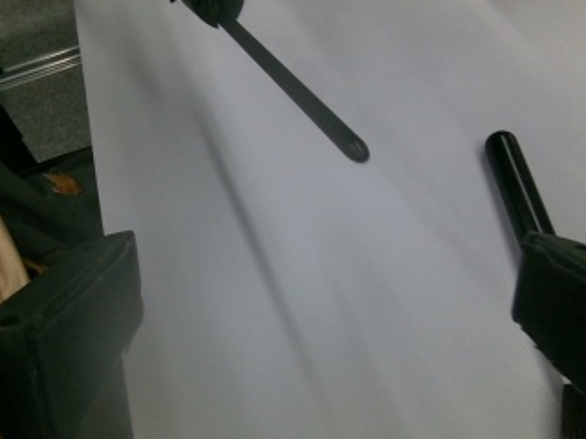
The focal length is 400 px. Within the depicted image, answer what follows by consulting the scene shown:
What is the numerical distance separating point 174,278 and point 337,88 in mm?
154

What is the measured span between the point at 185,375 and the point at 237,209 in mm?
89

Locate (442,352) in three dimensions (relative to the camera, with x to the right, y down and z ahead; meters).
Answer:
(0.069, 0.062, 0.184)

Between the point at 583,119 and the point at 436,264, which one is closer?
the point at 436,264

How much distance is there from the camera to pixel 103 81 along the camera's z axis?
26.9 centimetres

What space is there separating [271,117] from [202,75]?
0.061 metres

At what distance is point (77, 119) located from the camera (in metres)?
1.141

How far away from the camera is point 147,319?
19.9cm

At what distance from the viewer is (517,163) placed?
8.18 inches

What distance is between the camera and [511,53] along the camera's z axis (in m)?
0.259

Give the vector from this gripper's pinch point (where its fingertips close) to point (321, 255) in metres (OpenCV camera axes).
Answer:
(0.007, 0.012, 0.096)

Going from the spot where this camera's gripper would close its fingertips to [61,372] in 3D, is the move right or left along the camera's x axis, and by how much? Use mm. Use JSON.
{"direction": "left", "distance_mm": 44}

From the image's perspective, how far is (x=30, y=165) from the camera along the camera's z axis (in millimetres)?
489

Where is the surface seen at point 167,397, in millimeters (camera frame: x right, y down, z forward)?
(-58, 82, 182)

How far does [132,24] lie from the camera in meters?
0.294

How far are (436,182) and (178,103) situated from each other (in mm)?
168

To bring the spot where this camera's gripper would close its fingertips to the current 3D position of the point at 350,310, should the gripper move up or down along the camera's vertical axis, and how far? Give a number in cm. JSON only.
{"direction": "down", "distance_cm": 3.8}

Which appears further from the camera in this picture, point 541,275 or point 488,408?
point 488,408

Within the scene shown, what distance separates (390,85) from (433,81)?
0.027m

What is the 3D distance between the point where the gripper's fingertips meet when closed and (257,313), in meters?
0.097

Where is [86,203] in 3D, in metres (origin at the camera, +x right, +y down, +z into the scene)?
(-0.161, -0.012, 0.308)

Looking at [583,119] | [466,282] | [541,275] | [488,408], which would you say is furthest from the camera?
[583,119]

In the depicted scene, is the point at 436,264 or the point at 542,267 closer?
the point at 542,267

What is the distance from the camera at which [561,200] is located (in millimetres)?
213

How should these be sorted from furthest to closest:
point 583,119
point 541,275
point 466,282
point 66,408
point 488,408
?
1. point 583,119
2. point 466,282
3. point 488,408
4. point 541,275
5. point 66,408

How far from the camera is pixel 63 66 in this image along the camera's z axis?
48.60 inches

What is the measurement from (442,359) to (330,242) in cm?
7.7
